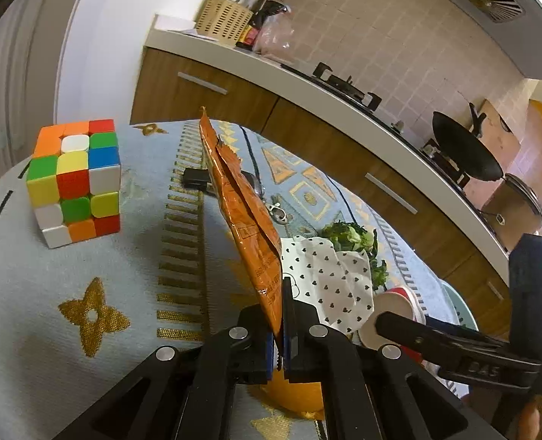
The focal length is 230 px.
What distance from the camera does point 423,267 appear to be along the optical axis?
314 millimetres

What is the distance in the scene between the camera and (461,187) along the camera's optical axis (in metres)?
0.61

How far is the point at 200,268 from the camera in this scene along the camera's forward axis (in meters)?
0.15

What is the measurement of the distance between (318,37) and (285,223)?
948 mm

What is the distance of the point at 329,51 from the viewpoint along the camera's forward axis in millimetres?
760

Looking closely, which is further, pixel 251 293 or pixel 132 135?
pixel 132 135

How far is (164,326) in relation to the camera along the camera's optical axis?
10.9 centimetres

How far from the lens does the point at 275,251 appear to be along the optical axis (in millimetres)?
100

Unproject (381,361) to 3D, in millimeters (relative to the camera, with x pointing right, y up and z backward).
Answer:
(35, -46, -58)

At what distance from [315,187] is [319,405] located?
24.5cm

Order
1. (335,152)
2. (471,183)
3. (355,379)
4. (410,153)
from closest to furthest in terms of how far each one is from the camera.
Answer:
(355,379) < (410,153) < (335,152) < (471,183)

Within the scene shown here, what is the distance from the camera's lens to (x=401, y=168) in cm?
39.4

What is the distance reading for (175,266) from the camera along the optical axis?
13.7 centimetres

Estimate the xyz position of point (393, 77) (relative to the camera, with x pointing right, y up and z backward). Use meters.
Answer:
(0.496, 0.595, -0.729)

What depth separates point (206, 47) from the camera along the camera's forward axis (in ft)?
1.26

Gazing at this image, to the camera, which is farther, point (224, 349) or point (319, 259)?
point (319, 259)

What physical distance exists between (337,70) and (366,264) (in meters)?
0.94

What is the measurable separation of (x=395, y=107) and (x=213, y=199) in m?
0.94

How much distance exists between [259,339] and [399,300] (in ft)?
0.40

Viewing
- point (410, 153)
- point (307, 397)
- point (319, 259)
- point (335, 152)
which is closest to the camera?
point (307, 397)

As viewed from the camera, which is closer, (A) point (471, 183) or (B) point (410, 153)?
(B) point (410, 153)

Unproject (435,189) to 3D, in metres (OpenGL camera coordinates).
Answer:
(0.333, 0.065, -0.383)

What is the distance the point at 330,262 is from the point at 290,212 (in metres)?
0.08
